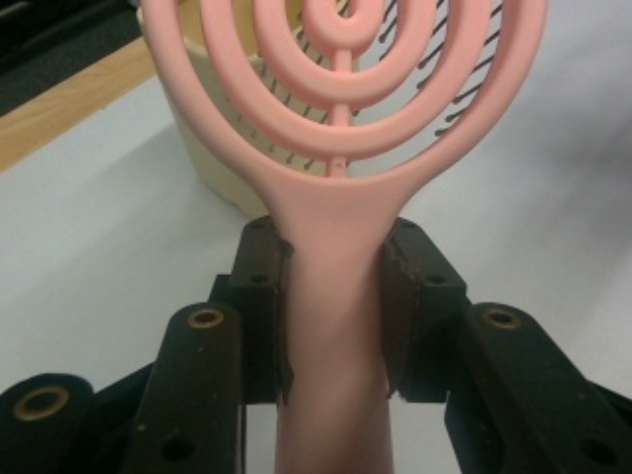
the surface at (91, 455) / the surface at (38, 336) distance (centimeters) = 19.8
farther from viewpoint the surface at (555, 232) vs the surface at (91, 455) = surface at (555, 232)
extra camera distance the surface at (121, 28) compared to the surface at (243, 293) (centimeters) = 149.0
